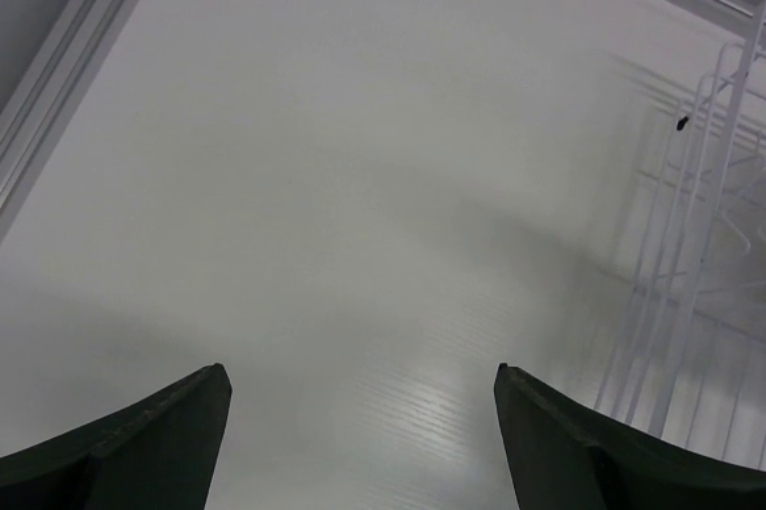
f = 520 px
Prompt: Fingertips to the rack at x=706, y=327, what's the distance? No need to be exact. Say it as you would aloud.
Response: Fourteen inches.

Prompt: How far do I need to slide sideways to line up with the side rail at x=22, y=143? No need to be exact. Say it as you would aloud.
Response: Ten inches to the left.

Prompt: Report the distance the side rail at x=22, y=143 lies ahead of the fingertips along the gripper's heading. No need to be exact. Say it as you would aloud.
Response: Ten inches.

